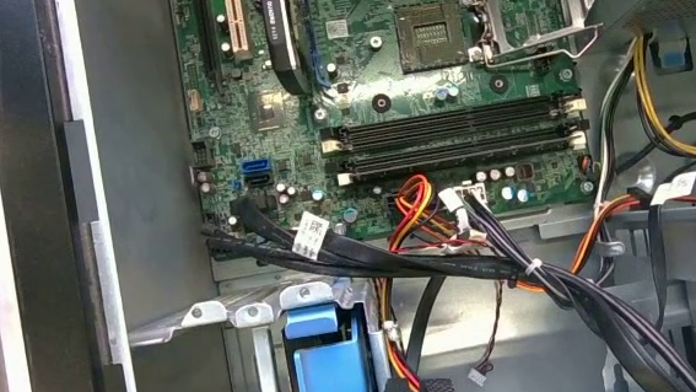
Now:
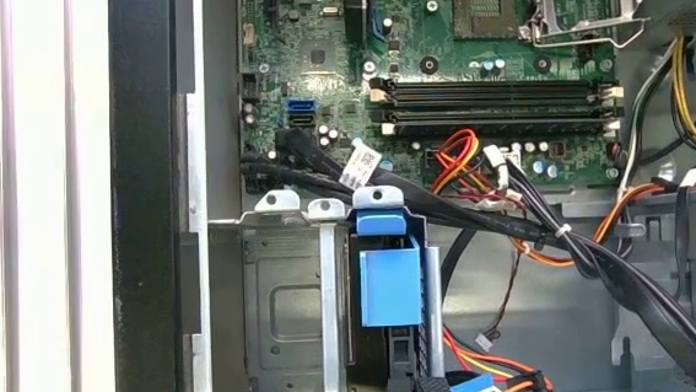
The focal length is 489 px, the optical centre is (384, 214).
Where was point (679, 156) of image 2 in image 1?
[656, 159]
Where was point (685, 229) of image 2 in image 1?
[660, 251]
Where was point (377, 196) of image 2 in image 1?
[305, 293]
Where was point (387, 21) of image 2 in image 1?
[330, 66]
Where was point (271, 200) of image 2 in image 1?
[197, 314]
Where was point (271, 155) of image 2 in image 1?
[232, 221]
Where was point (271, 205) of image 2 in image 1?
[198, 319]
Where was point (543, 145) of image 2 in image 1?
[509, 170]
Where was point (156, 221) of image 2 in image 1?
[73, 362]
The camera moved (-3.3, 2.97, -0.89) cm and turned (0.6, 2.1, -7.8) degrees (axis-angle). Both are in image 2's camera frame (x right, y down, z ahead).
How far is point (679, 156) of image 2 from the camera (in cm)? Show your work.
Same point in image 1: (656, 159)
Lens distortion: small
Corrected for the turn = (656, 159) rotated by (-0.6, -2.1, 7.8) degrees = (637, 201)
Disparity in y = 201 - 156 = 45 px
Pixels from centre = 201 - 214 = -13 px
Depth = (focal length × move down - pixels from centre × move ahead) / disparity = (489 × 2.97 - (-13) × (-0.89)) / 45 = (1452.33 - 11.57) / 45 = 1440.76 / 45 = 32.0 cm
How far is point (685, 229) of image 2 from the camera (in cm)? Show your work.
Same point in image 1: (660, 251)
Lens distortion: small
Corrected for the turn = (660, 251) rotated by (-0.6, -2.1, 7.8) degrees = (629, 291)
Disparity in y = 291 - 229 = 62 px
Pixels from centre = 291 - 214 = 77 px
Depth = (focal length × move down - pixels from centre × move ahead) / disparity = (489 × 2.97 - 77 × (-0.89)) / 62 = (1452.33 - (-68.53)) / 62 = 1520.86 / 62 = 24.5 cm
